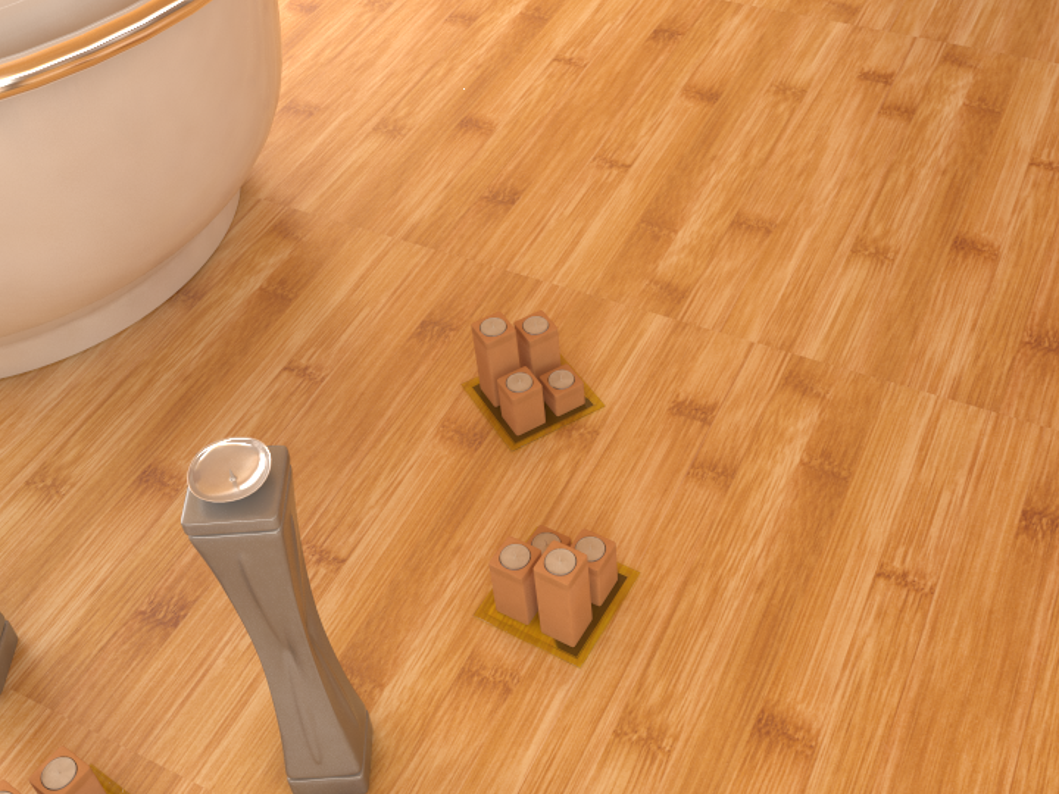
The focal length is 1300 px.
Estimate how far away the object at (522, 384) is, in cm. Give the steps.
Edge pixels: (487, 316), (554, 427)
Actual size ≈ 16.8 cm
Apparent size = √((554 - 487)² + (427 - 316)²) = 130 px
Distance = focal length · actual size / apparent size = 1300 · 16.8 / 130 = 168.0 cm
